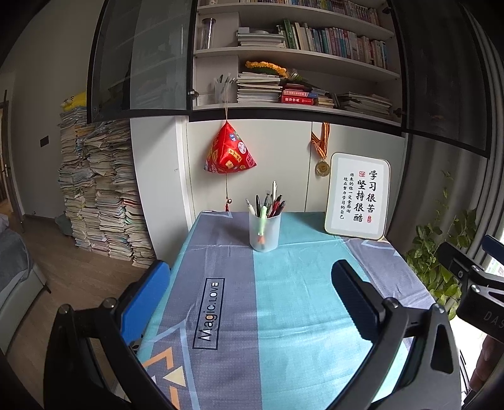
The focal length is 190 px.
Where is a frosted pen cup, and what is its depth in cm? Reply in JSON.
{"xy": [263, 231], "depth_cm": 43.9}
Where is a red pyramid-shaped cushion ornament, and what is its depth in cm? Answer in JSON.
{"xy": [228, 155], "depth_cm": 63.9}
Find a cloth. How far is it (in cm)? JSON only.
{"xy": [245, 328], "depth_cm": 27.0}
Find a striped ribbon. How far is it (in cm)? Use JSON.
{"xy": [321, 144], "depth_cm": 74.4}
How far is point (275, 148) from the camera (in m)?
0.766
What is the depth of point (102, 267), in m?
1.001
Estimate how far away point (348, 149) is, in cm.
75.4
